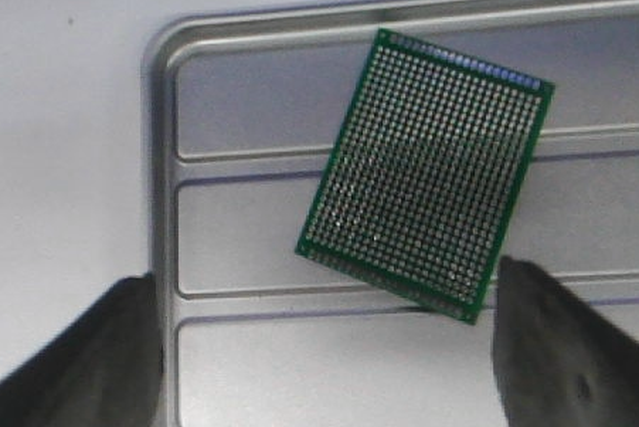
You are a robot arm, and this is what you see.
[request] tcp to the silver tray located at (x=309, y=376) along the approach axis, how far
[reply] 7.4 cm
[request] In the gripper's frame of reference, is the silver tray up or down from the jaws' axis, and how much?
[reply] down: 7.4 cm
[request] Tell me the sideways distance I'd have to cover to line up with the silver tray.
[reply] left: 0.4 cm
